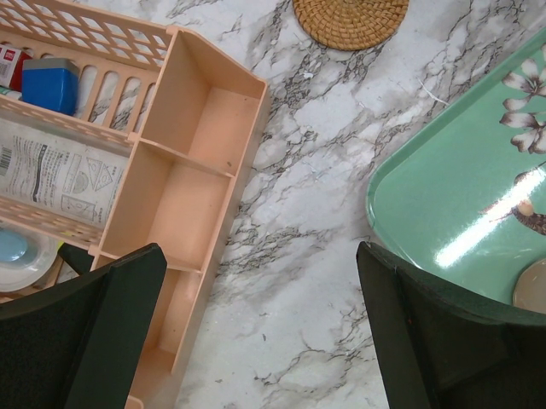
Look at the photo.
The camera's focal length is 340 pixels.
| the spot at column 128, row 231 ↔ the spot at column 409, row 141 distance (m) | 0.235 |
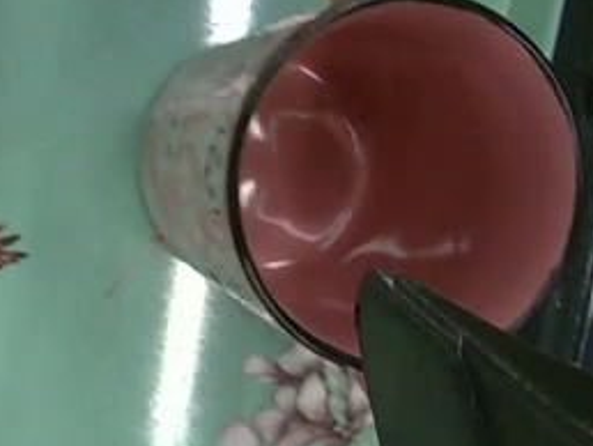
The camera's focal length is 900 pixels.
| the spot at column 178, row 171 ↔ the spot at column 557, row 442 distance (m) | 0.164 |
